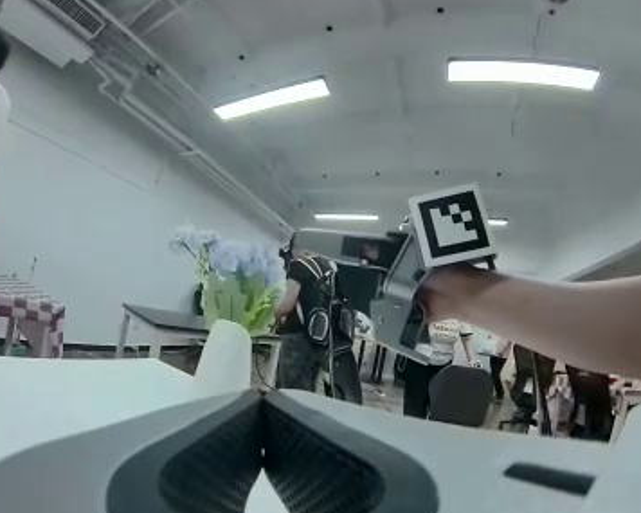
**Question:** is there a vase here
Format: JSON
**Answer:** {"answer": true}

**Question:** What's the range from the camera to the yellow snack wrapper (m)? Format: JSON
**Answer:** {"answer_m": null}

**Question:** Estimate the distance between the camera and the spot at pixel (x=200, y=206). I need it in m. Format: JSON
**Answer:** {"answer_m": 3.91}

